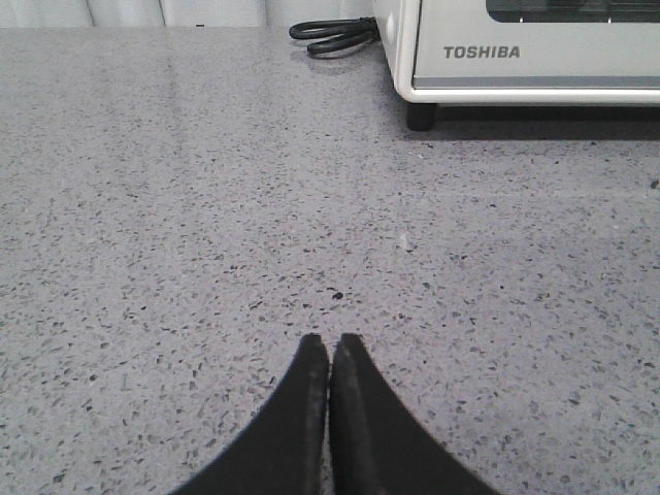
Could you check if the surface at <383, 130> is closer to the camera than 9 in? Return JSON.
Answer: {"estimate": false}
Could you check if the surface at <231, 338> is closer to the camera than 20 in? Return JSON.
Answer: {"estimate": true}
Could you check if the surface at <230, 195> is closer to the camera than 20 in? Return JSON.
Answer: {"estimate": true}
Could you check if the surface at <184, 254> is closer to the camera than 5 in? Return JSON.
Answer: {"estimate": false}
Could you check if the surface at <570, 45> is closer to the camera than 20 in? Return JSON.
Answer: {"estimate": true}
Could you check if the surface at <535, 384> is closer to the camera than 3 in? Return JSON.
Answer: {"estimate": false}
